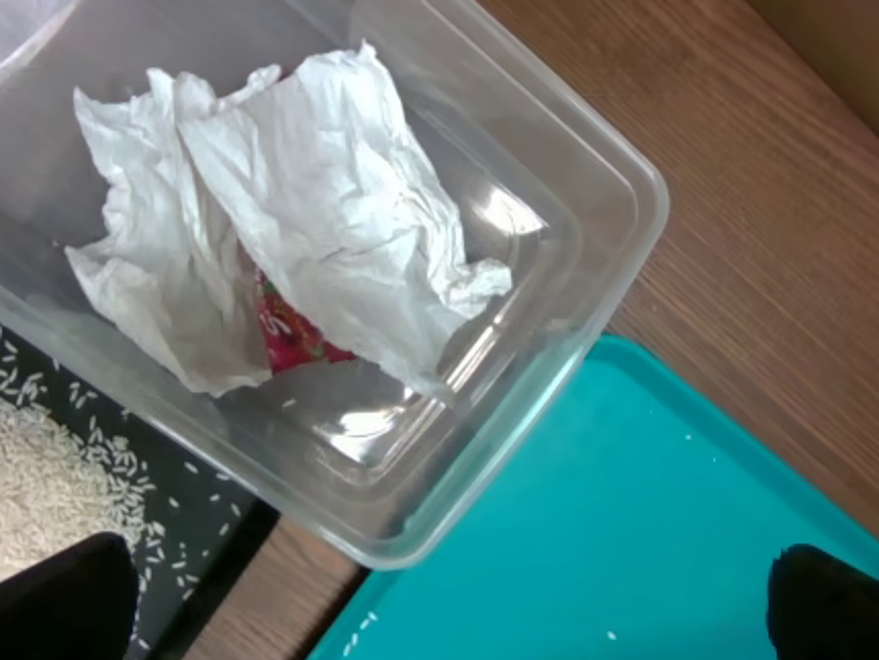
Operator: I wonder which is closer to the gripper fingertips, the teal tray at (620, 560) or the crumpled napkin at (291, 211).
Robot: the crumpled napkin
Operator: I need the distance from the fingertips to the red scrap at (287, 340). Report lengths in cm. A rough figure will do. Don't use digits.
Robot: nineteen centimetres
